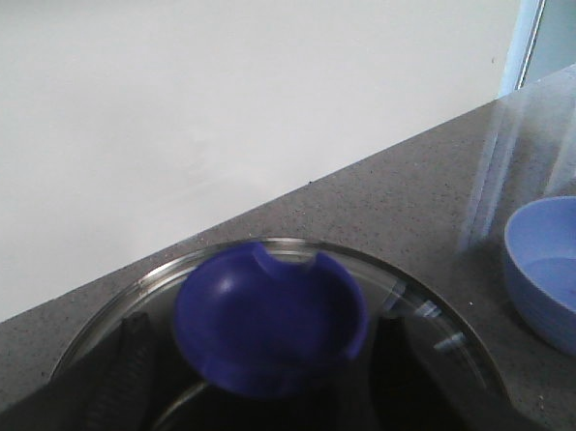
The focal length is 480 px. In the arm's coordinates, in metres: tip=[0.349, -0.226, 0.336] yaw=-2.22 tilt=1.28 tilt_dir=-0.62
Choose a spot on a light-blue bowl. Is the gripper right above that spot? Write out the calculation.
Light-blue bowl: pixel (540, 231)
Going straight down, the gripper lands at: (267, 400)
Offset right in the image: about 0.227 m
Offset up in the image: about 0.243 m
Image right, in the arm's axes = (cos(yaw), sin(yaw)) = (cos(-2.22), sin(-2.22)) = (-0.605, -0.797)
Image up, in the arm's axes = (-sin(yaw), cos(yaw)) = (0.797, -0.605)
Move = offset right * image right + offset up * image up = 0.227 * (-0.605, -0.797) + 0.243 * (0.797, -0.605) = (0.056, -0.328) m
New position = tip + move = (0.349, -0.226) + (0.056, -0.328) = (0.405, -0.554) m
Distance to move = sqrt(0.056^2 + (-0.328)^2) = 0.333 m
Lined up (within 0.02 m)? 0.333 >= 0.02, so no
